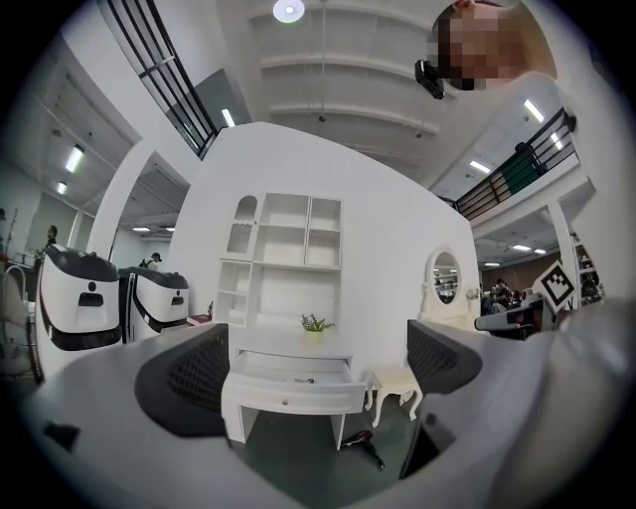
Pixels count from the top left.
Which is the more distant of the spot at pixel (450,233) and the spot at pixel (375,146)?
the spot at pixel (375,146)
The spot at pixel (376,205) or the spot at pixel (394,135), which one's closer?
the spot at pixel (376,205)
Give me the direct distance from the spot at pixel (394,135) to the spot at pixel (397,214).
~4.58 meters
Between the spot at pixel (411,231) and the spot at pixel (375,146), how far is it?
~4.74 meters
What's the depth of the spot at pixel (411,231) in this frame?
~1.52 meters
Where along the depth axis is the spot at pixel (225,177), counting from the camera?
~1.68 meters
